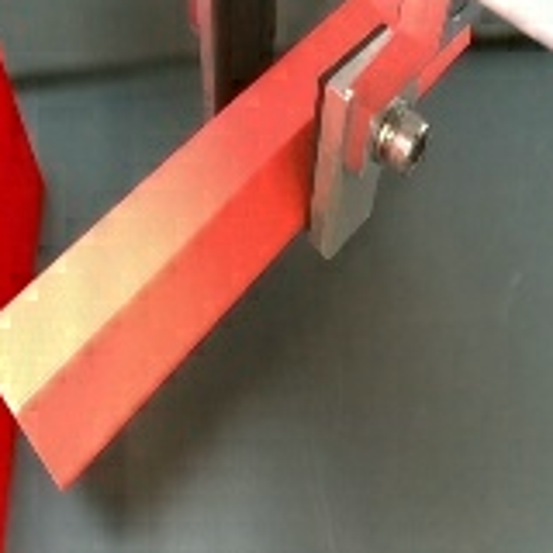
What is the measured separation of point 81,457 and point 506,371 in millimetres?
126

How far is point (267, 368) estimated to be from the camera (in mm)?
168

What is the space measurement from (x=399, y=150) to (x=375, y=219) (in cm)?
7.9

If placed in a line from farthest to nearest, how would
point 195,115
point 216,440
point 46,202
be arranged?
point 195,115
point 46,202
point 216,440

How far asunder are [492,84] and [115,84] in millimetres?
156

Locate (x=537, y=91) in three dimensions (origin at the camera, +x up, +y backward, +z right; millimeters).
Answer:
(57, -228, 108)

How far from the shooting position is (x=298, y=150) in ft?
0.472

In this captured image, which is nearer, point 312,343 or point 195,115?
point 312,343

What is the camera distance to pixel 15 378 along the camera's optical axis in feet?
0.345

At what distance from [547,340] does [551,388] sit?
1.3cm

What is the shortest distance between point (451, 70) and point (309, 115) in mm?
114

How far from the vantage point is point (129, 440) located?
0.512 ft

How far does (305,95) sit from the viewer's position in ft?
0.483

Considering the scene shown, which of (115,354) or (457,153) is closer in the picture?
(115,354)

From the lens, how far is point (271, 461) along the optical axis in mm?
155

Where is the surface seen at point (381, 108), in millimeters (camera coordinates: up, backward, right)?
(27, -117, 22)

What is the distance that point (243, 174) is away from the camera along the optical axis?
0.134m

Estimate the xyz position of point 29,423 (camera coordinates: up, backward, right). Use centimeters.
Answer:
(-2.2, -10.6, -5.0)

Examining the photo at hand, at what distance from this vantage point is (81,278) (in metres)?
0.117

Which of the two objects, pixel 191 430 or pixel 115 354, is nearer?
pixel 115 354

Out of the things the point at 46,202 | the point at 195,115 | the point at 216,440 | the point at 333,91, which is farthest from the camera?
the point at 195,115

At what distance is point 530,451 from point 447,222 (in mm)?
65

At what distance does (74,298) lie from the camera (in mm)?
114
